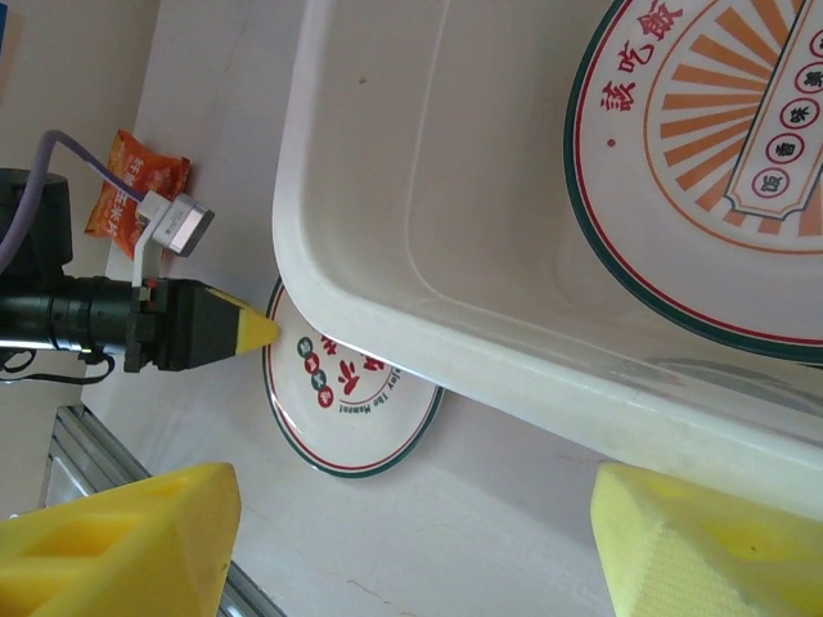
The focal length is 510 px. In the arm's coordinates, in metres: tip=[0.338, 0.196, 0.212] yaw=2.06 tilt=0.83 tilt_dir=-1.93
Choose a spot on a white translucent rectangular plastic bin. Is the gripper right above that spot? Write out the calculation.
White translucent rectangular plastic bin: pixel (432, 250)
Where the gripper would land: (647, 414)
Error right in the image ≈ -0.048 m
Error up in the image ≈ 0.067 m
Image right, in the arm's axes = (cos(yaw), sin(yaw)) = (cos(2.06), sin(2.06)) = (-0.470, 0.883)
Image up, in the arm's axes = (-sin(yaw), cos(yaw)) = (-0.883, -0.470)
Move = error right × image right + error up × image up = -0.048 × (-0.470, 0.883) + 0.067 × (-0.883, -0.470) = (-0.037, -0.074) m
Target = tip + move = (0.338, 0.196) + (-0.037, -0.074) = (0.301, 0.122) m
Distance to move = √((-0.037)² + (-0.074)²) = 0.083 m
Lined up (within 0.02 m)? 0.083 ≥ 0.02, so no
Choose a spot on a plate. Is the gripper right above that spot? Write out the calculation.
Plate: pixel (696, 122)
Where the gripper would land: (647, 414)
Error right in the image ≈ 0.036 m
Error up in the image ≈ 0.120 m
Image right, in the arm's axes = (cos(yaw), sin(yaw)) = (cos(2.06), sin(2.06)) = (-0.470, 0.883)
Image up, in the arm's axes = (-sin(yaw), cos(yaw)) = (-0.883, -0.470)
Move = error right × image right + error up × image up = 0.036 × (-0.470, 0.883) + 0.120 × (-0.883, -0.470) = (-0.123, -0.025) m
Target = tip + move = (0.338, 0.196) + (-0.123, -0.025) = (0.215, 0.171) m
Distance to move = √((-0.123)² + (-0.025)²) = 0.126 m
Lined up (within 0.02 m)? 0.126 ≥ 0.02, so no
